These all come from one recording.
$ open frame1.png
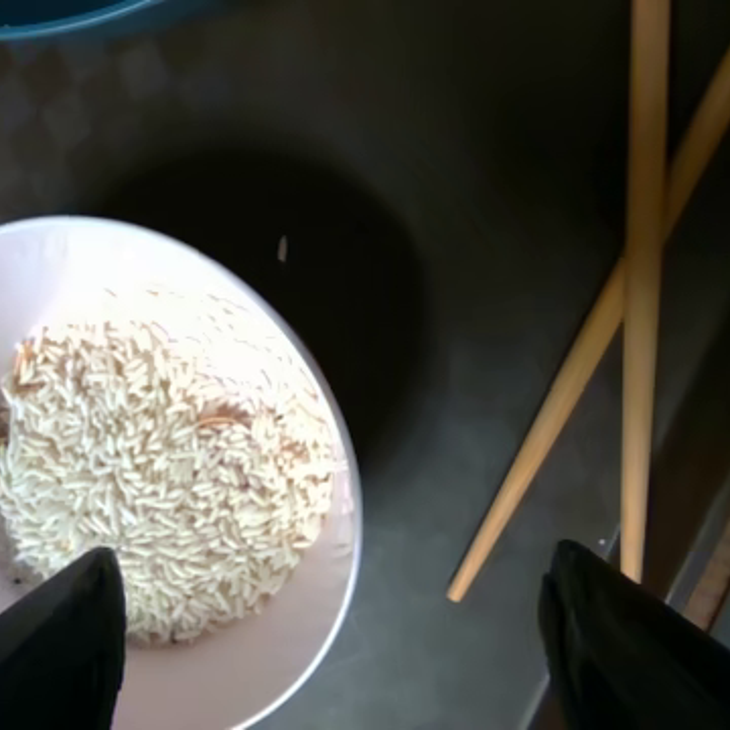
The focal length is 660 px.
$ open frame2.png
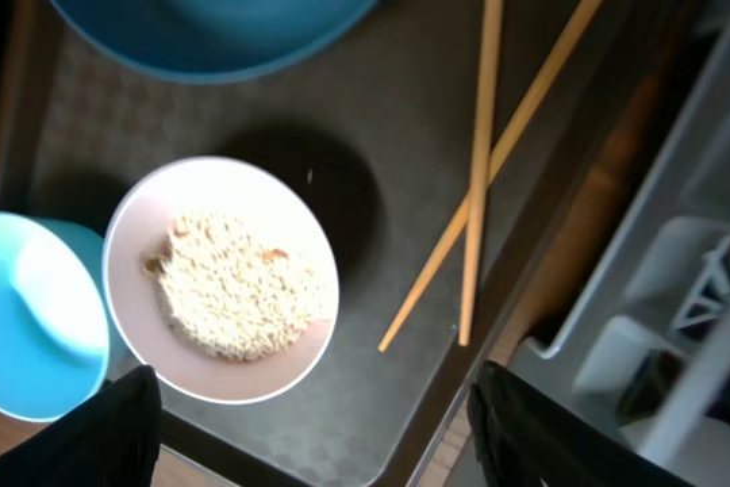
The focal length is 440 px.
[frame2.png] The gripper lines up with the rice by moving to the left.
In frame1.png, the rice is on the left.
